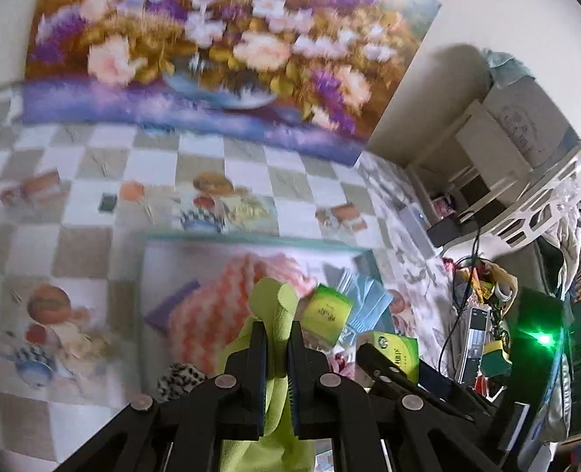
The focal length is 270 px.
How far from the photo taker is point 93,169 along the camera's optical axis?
0.872 feet

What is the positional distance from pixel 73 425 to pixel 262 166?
41.0 cm

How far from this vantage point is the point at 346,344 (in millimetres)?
306

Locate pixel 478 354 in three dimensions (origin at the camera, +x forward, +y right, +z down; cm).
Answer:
(38.8, 37.2, 21.6)

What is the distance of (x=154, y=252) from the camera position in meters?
0.254

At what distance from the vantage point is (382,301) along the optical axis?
12.59 inches

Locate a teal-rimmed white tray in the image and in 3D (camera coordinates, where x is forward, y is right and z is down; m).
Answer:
(247, 240), at (0.293, -0.047, 0.005)

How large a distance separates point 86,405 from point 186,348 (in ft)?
0.395

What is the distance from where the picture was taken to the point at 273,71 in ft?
1.125

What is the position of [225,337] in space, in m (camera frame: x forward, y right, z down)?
(0.207, -0.054, 0.084)

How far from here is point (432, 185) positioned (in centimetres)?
79.1

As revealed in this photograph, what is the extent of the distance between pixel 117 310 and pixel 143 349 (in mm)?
46

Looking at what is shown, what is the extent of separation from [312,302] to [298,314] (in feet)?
0.068

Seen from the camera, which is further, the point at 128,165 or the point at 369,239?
the point at 369,239

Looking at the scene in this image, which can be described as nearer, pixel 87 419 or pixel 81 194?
pixel 87 419

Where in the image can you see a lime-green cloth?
(274, 441)

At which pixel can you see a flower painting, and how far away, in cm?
(204, 49), 28.8 cm

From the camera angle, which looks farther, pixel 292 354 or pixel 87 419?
pixel 87 419

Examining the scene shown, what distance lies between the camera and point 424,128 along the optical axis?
0.584 metres

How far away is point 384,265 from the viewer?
1.377 feet
